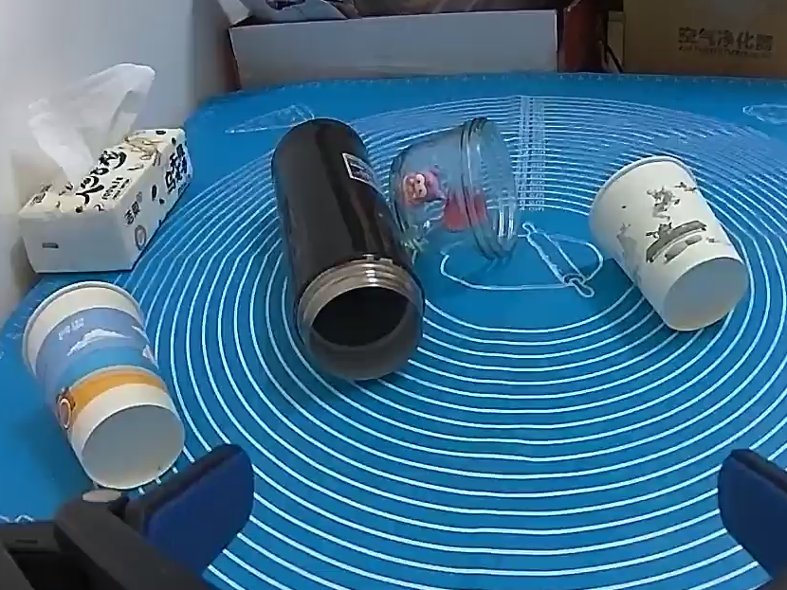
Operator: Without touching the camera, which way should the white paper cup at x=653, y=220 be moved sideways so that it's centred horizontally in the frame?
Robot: Left
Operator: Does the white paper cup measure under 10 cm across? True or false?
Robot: True
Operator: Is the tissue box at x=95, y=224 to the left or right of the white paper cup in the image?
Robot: Left
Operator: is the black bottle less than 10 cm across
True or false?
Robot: True
